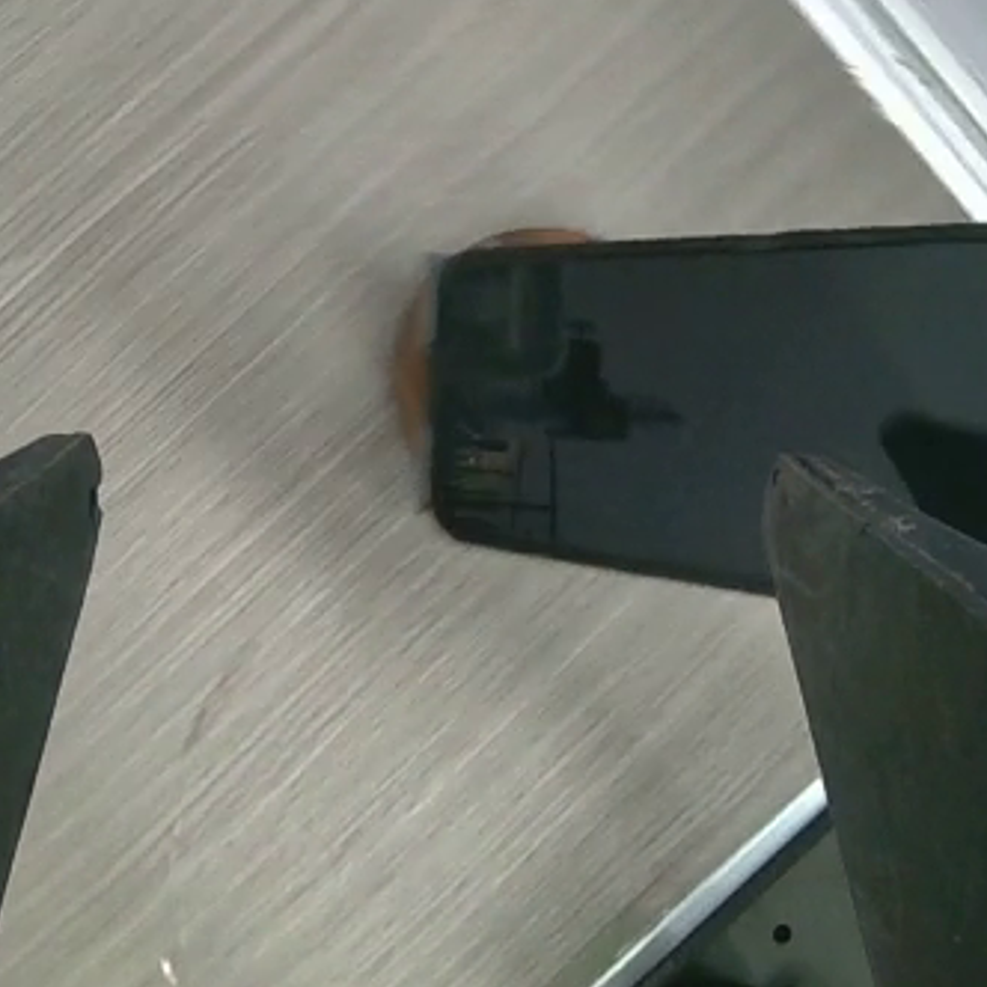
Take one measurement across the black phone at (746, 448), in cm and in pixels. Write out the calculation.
True size ≈ 7.2 cm
Edge pixels: (736, 239), (754, 589)
Apparent size = sqrt((754 - 736)^2 + (589 - 239)^2) = 350 px
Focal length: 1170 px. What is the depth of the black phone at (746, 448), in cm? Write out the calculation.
Depth = focal length * true size / apparent size = 1170 * 7.2 / 350 = 24.1 cm
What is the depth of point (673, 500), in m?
0.250
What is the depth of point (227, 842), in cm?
36.1
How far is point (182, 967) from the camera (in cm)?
36.0
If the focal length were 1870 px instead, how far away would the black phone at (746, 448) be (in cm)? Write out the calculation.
Depth = focal length * true size / apparent size = 1870 * 7.2 / 350 = 38.5 cm
